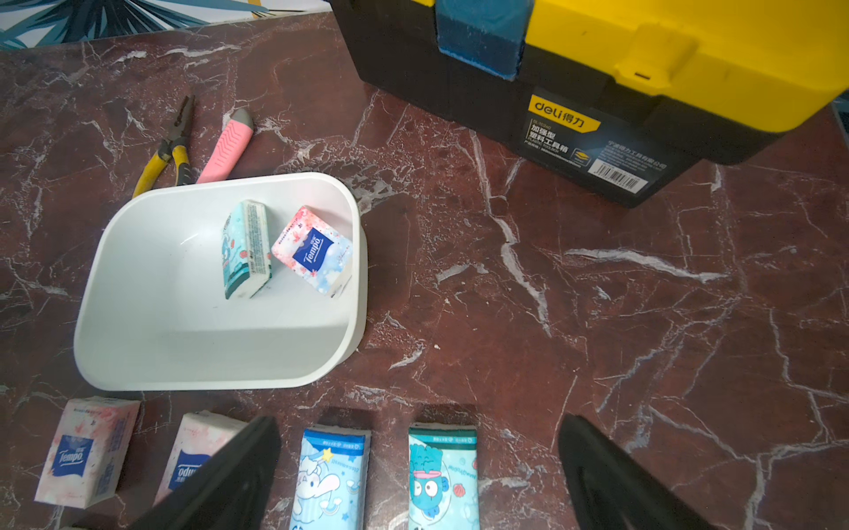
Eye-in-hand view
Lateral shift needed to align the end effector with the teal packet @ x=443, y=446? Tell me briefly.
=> About 1.9 cm right.
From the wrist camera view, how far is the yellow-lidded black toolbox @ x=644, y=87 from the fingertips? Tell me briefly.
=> 20.1 cm in a straight line.
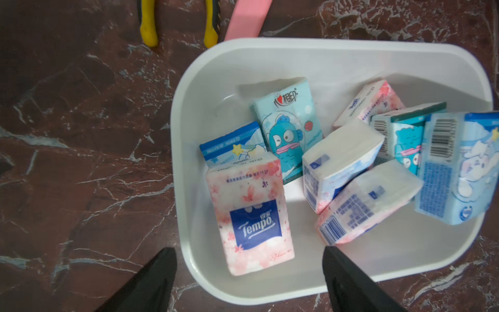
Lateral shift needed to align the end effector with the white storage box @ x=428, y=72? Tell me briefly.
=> About 15.4 cm right.
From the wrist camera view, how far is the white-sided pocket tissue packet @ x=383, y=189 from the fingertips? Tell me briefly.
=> 10.1 cm in a straight line.
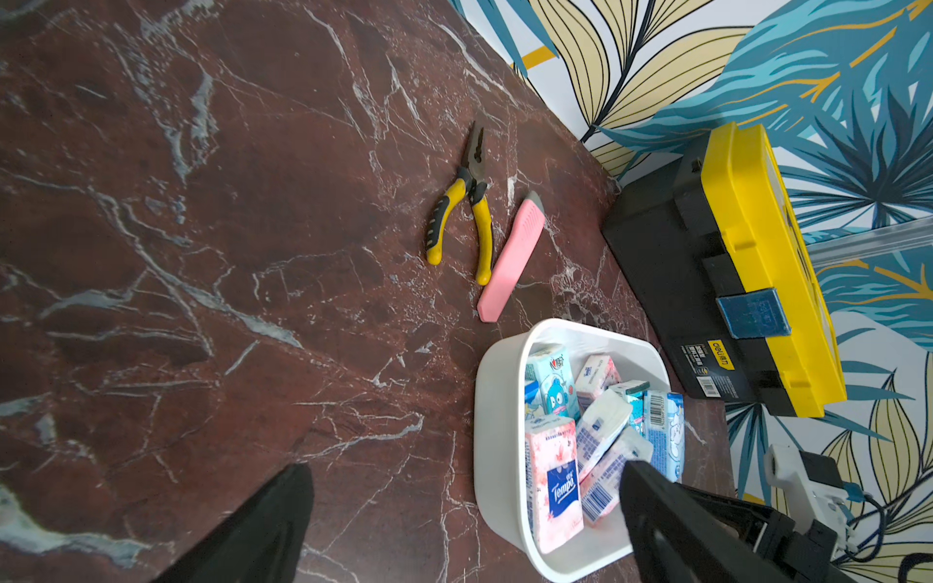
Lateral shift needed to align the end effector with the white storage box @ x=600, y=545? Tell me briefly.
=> About 9.9 cm right.
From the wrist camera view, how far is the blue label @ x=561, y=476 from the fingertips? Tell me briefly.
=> 16.8 cm in a straight line.
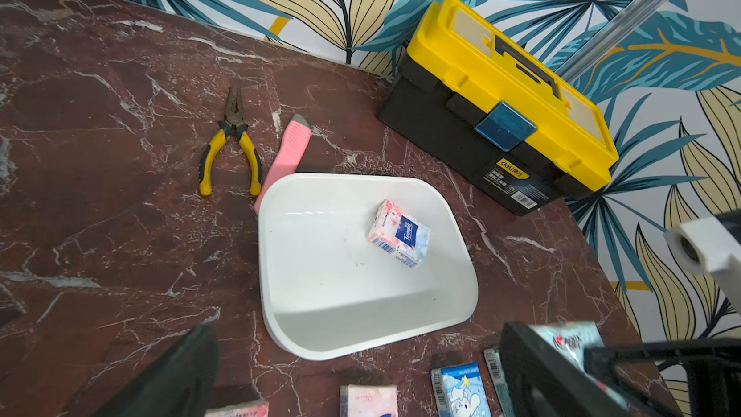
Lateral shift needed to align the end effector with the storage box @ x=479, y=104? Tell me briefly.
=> About 17.4 cm right.
